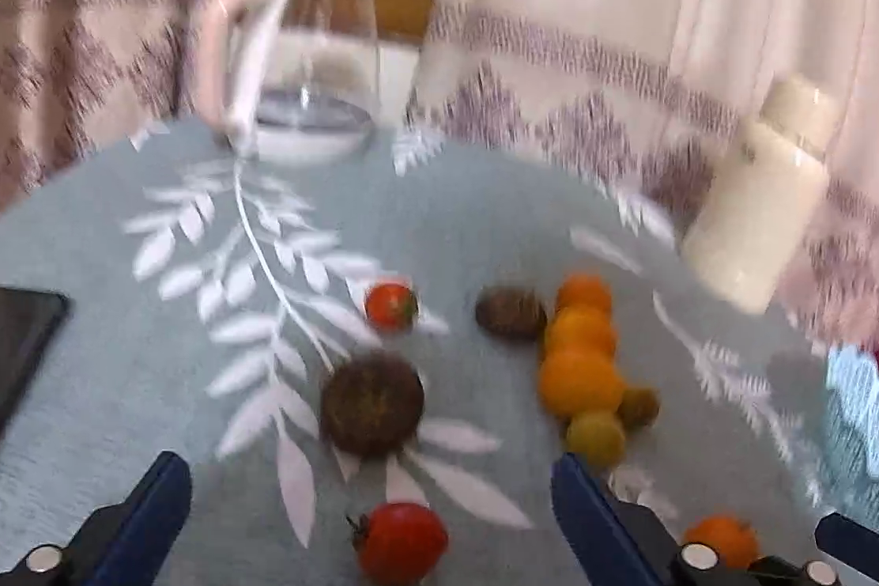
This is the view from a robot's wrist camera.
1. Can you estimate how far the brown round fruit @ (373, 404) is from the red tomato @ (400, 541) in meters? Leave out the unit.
0.058
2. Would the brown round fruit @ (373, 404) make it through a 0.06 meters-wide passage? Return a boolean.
True
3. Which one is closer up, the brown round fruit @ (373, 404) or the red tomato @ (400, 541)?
red tomato
